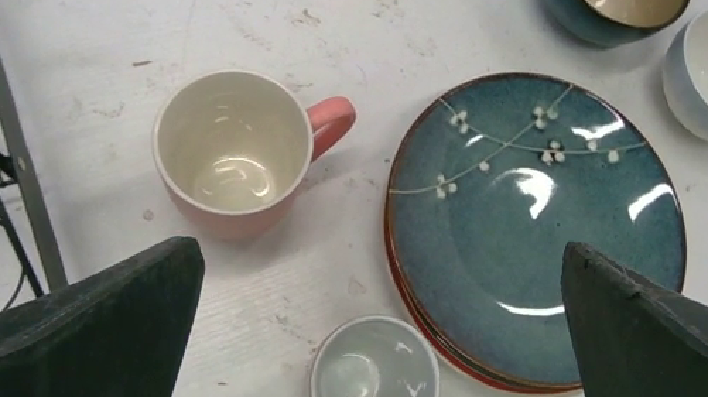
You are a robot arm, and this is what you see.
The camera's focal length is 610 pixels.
The separation between the fingertips and the pink mug at (239, 137) measures 10 inches.
The separation between the fingertips and the teal plate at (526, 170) measures 12 inches.
